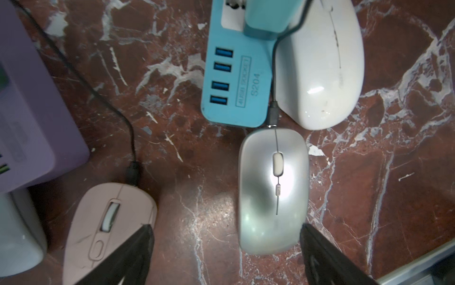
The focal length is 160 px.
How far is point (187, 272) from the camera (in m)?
0.155
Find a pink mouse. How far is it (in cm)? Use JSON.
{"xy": [110, 222], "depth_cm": 11.8}
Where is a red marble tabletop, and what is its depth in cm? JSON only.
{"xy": [393, 172], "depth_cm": 16.3}
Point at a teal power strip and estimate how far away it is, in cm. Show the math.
Pixel: (234, 81)
Edge pixels: (206, 60), (271, 67)
Size in the image = sqrt((271 - 206)^2 + (67 - 60)^2) = 65 px
True size: about 4.8 cm
Distance from the camera = focal length * true size / size in the image = 160 * 4.8 / 65 = 11.8 cm
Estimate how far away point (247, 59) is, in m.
0.115
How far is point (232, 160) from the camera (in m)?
0.151
